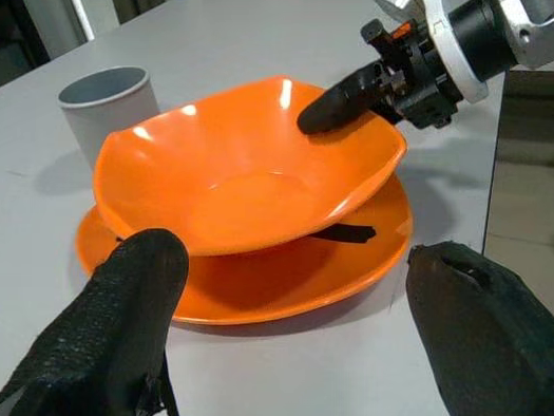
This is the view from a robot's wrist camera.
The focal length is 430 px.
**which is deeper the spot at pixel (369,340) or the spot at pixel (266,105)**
My answer is the spot at pixel (266,105).

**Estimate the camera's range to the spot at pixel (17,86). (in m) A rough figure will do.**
Approximately 0.69 m.

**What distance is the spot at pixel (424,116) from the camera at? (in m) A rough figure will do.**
Estimated at 0.27 m.

